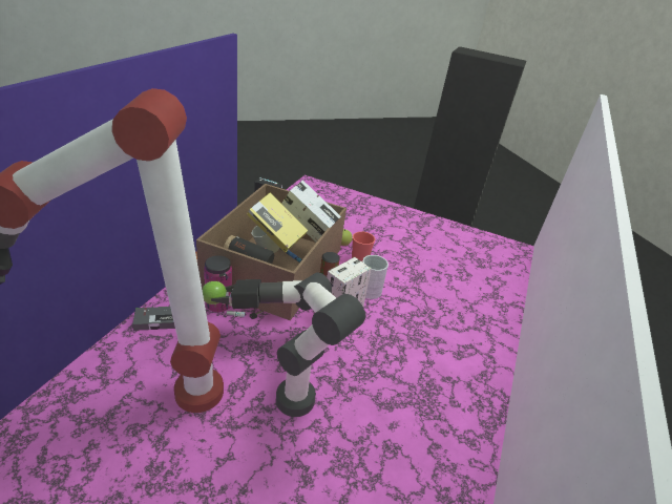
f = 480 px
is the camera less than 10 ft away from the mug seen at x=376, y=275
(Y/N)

Y

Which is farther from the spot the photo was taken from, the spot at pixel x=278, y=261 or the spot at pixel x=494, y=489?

The spot at pixel x=278, y=261.

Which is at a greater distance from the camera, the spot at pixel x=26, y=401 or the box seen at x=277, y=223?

I'd go with the box seen at x=277, y=223.

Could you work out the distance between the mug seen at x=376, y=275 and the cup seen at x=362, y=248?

I'd say 0.5 ft.

